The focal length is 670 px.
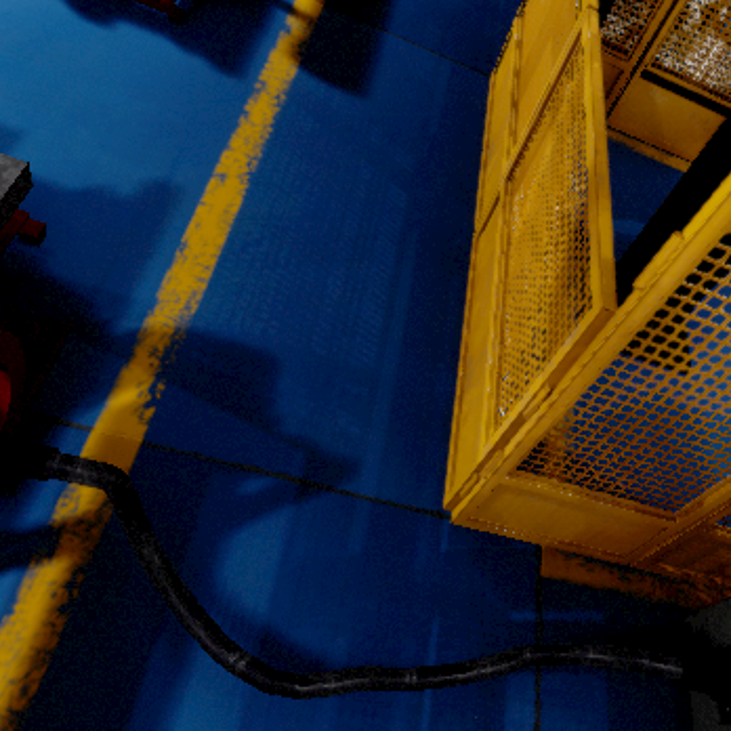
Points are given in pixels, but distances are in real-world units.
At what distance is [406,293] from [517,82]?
1.77m

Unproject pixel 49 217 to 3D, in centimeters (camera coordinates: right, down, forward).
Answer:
(-150, -69, 367)

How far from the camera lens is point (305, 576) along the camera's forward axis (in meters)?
2.85

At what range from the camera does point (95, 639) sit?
2545mm

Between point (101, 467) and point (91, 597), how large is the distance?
0.60 meters

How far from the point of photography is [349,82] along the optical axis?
506cm

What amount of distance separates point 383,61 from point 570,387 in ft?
12.8

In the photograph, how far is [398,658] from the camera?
2713 millimetres

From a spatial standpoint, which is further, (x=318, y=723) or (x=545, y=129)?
(x=545, y=129)

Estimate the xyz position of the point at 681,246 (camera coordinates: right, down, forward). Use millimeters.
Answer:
(846, -314, 1727)

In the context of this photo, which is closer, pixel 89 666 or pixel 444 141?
pixel 89 666

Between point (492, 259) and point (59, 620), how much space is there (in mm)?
2684

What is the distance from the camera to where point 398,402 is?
3.50 metres

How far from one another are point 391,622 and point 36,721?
1298 mm

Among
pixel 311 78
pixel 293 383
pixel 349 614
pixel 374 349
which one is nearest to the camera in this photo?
pixel 349 614

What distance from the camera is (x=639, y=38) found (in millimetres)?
5213

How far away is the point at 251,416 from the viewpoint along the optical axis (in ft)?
10.7

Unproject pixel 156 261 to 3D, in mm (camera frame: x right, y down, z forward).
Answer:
(-1015, -497, 3672)

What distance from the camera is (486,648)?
2814 mm

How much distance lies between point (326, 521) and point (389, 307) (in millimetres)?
1378

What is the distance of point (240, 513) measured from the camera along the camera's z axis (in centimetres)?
295

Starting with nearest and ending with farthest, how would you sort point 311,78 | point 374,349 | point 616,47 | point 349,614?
1. point 349,614
2. point 374,349
3. point 311,78
4. point 616,47

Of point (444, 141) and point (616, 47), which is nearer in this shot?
point (444, 141)
